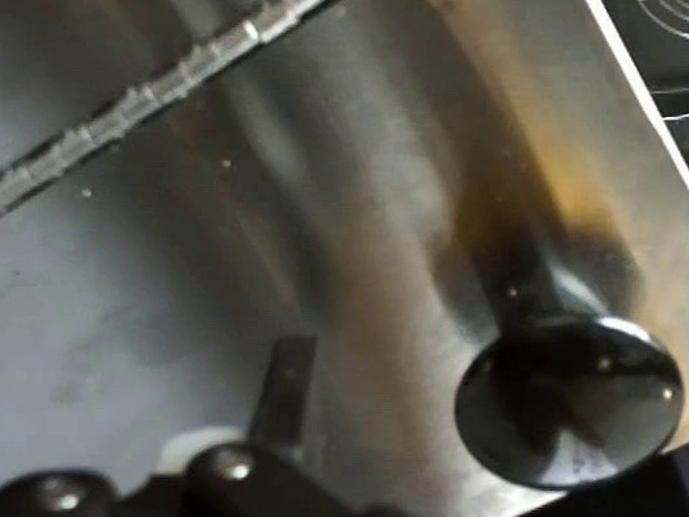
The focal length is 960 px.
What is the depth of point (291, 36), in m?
0.141
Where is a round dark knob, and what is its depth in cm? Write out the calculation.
Pixel: (571, 392)
Endpoints: (458, 427), (678, 372)
Size in the image = sqrt((678 - 458)^2 + (427 - 372)^2) = 227 px
Physical size ≈ 3.7 cm
Depth = focal length * physical size / size in the image = 960 * 3.7 / 227 = 15.6 cm
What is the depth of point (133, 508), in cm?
11.7
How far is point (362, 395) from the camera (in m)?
0.179
